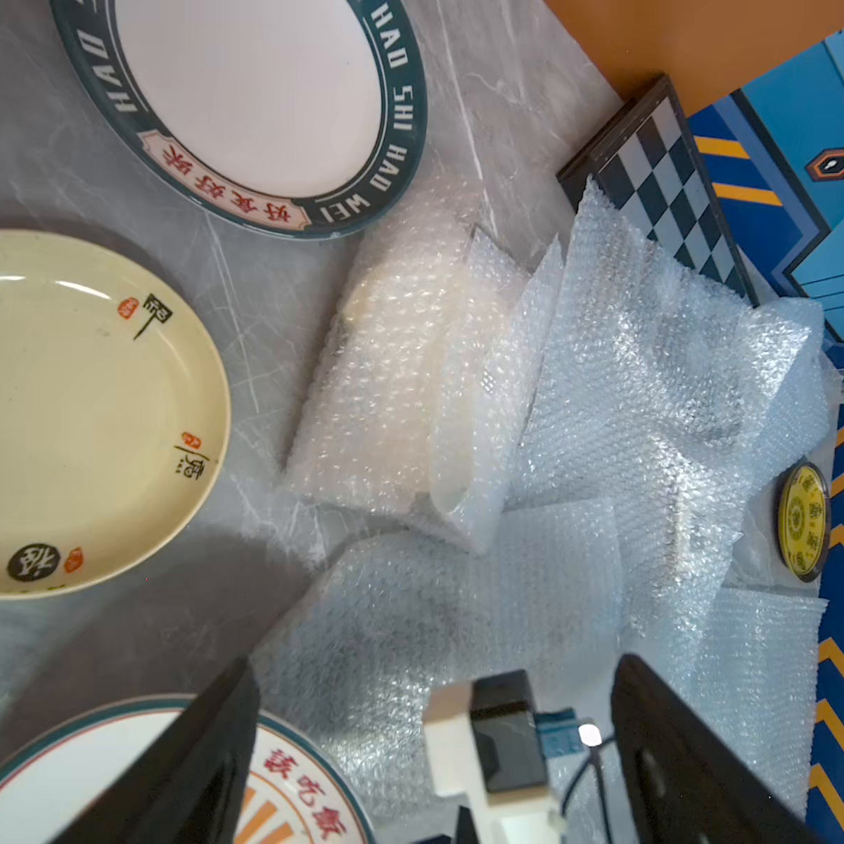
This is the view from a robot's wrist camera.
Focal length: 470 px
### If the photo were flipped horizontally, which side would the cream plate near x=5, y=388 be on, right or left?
right

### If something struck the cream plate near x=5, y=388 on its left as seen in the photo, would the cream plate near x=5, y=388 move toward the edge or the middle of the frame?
the middle

